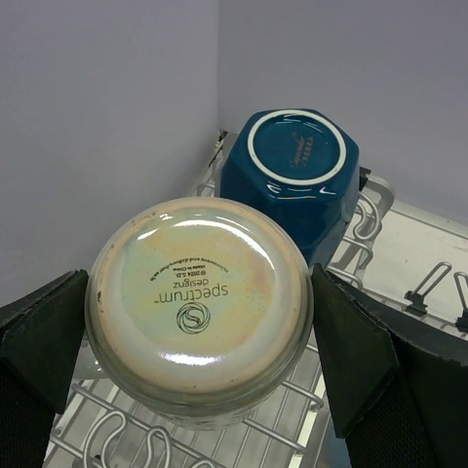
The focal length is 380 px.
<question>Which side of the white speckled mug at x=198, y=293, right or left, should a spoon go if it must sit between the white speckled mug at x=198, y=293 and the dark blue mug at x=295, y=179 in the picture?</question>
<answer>Right.</answer>
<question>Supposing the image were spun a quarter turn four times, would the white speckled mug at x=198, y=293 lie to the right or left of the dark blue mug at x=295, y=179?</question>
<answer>Left.</answer>
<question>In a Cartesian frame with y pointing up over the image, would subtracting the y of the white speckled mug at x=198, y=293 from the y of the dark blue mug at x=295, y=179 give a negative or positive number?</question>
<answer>Positive.</answer>
